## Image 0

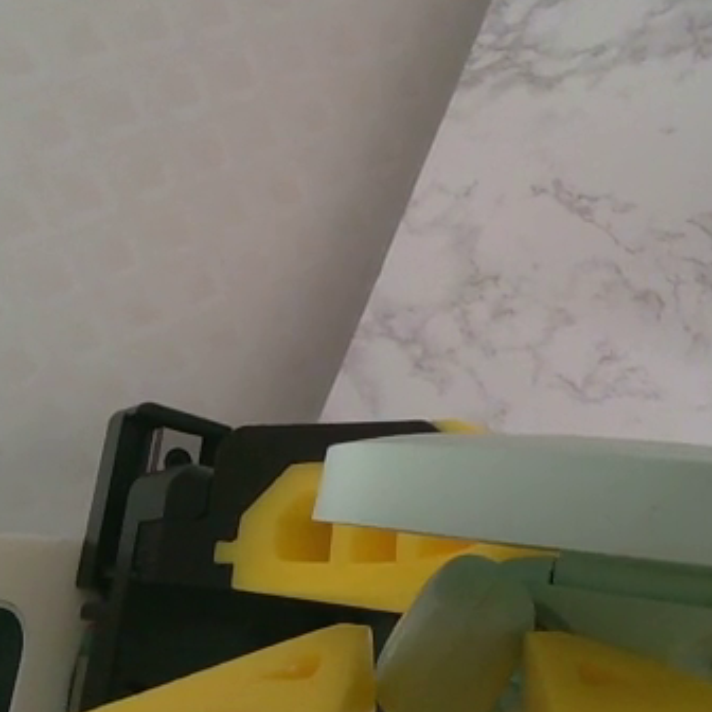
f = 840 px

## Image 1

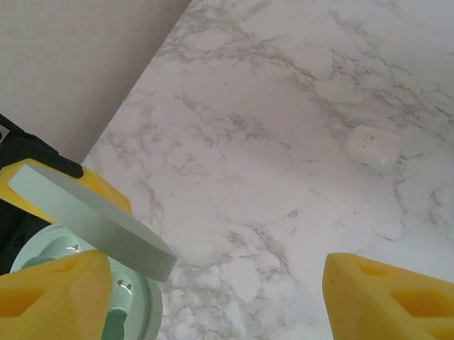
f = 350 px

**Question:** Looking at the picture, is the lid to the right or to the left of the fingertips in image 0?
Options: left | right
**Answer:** right

